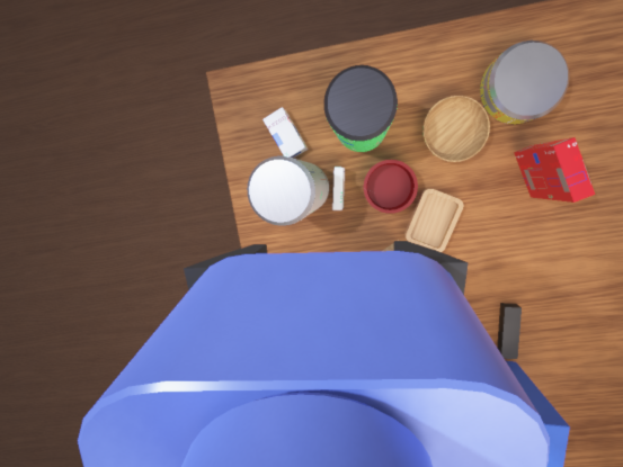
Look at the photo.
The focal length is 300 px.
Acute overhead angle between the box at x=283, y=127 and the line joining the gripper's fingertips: 62°
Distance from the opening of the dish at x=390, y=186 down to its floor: 0.9 inches
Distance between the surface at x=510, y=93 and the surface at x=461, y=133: 2.5 inches
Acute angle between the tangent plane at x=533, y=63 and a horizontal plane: 0°
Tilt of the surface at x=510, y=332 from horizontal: 0°
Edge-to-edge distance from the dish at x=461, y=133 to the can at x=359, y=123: 1.6 inches
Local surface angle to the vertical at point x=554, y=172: 0°
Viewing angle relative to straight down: 14°
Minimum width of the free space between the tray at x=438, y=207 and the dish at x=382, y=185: 0.4 inches
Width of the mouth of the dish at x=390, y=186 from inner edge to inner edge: 2.3 inches
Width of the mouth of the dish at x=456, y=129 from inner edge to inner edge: 2.9 inches
